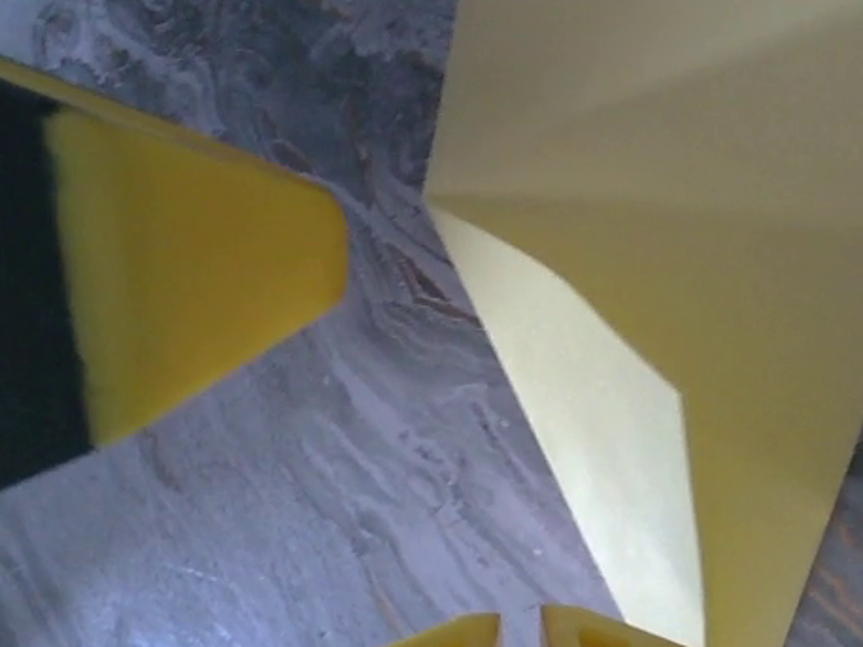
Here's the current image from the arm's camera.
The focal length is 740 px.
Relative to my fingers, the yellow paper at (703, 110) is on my right.
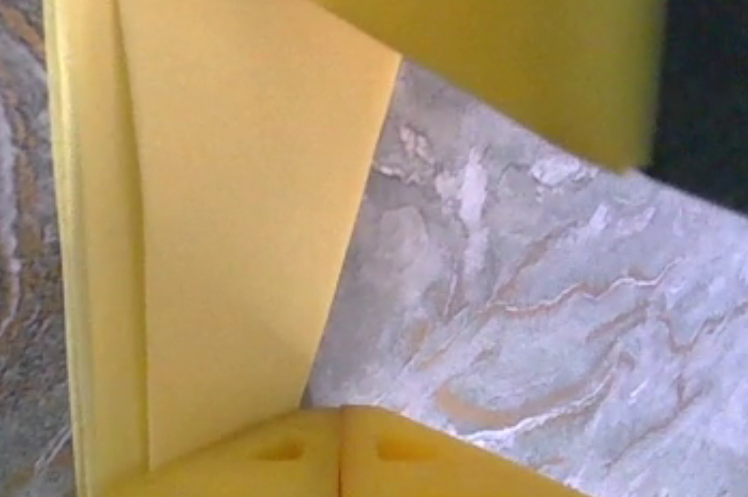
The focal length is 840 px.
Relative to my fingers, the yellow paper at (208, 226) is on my left.
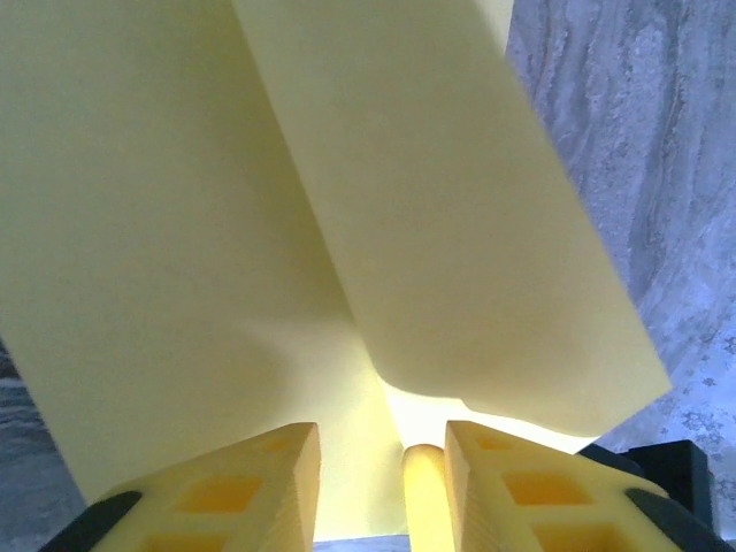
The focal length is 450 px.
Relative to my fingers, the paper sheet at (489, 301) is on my right.
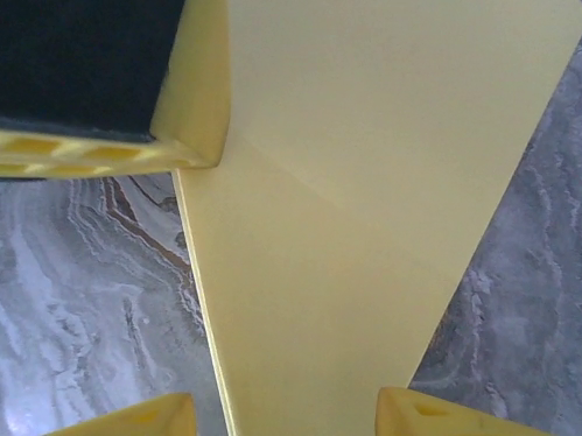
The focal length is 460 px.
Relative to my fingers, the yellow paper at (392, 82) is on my right.
